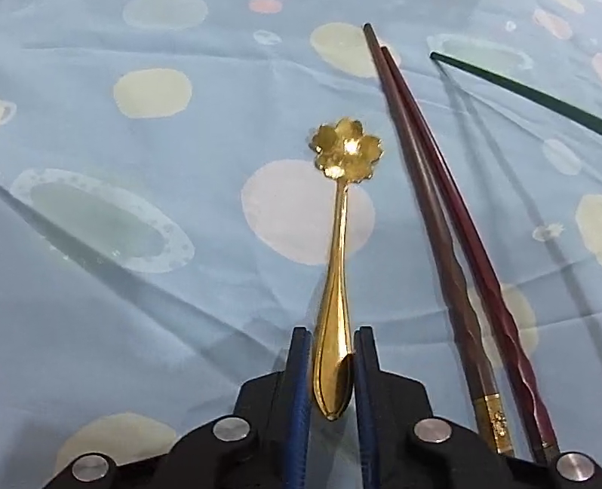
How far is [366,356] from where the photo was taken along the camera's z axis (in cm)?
11.0

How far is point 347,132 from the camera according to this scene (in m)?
0.190

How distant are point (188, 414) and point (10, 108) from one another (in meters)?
0.153

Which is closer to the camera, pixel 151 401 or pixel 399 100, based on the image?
pixel 151 401

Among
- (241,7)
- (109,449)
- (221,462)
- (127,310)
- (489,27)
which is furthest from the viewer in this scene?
(489,27)

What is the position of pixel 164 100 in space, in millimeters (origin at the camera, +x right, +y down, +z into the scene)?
(-60, -61, 187)

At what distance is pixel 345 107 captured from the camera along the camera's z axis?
202 mm

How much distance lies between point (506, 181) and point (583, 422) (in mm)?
111

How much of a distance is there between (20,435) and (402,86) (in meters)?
0.216

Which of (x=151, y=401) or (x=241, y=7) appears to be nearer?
(x=151, y=401)

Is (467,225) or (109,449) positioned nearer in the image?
(109,449)

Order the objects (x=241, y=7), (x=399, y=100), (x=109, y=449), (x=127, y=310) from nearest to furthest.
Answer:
1. (x=109, y=449)
2. (x=127, y=310)
3. (x=399, y=100)
4. (x=241, y=7)

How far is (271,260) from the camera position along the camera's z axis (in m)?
0.156

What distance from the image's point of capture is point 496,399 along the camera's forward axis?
0.138 meters

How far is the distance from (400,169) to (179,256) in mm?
96

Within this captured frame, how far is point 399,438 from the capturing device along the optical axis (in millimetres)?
80

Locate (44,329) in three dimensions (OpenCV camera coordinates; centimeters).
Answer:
(-8.1, 2.8, 13.0)

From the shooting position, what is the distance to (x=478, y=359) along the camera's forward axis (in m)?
0.147

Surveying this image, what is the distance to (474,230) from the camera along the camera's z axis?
0.174m

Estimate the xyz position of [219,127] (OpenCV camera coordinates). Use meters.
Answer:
(-0.034, -0.047, 0.184)

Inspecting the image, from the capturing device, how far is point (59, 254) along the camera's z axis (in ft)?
0.470

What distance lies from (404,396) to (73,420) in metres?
0.094
